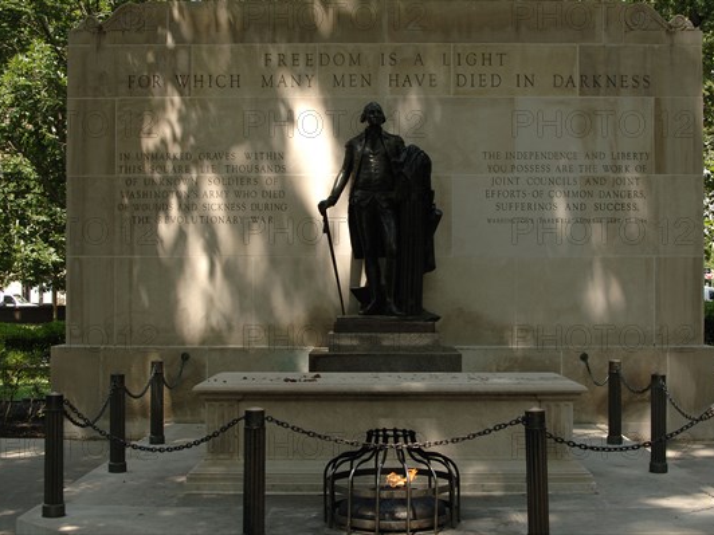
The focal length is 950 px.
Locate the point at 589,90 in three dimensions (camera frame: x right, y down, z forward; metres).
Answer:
(3.51, -2.67, 14.29)

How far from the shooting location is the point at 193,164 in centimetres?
1434

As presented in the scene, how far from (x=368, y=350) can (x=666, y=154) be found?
18.9 feet

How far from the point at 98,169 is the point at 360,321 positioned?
504 cm

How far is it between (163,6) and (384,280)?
5.59 m

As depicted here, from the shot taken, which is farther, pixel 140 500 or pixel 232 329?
pixel 232 329

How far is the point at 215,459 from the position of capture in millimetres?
9974

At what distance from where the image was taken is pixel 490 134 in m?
14.3

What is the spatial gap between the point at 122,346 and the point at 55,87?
9.23 metres

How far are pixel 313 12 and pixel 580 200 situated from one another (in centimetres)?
492

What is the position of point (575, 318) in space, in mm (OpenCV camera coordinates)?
(3258, 762, 14169)

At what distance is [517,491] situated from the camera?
9.75 meters

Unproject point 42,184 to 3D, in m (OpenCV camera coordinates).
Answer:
(-7.52, -1.99, 22.89)

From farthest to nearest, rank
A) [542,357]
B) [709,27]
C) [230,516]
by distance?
1. [709,27]
2. [542,357]
3. [230,516]

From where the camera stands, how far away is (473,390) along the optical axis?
9886mm

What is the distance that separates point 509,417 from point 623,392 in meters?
4.54

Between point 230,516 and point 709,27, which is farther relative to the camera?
point 709,27

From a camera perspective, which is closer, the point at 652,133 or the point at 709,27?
the point at 652,133

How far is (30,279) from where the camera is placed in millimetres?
23951

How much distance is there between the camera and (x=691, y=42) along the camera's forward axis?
1428 centimetres

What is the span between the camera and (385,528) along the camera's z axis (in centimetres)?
794

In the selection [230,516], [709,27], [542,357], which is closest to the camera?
[230,516]

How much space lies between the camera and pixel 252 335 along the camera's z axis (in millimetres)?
14242
